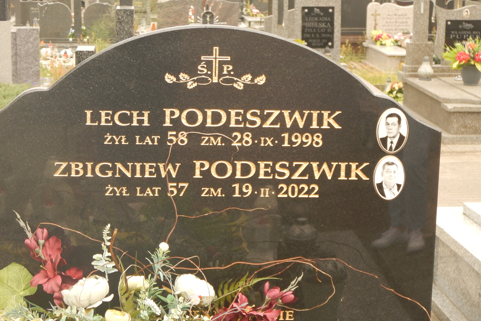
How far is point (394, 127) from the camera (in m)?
2.911
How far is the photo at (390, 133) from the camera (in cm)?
291.6
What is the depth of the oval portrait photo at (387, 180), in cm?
293.0
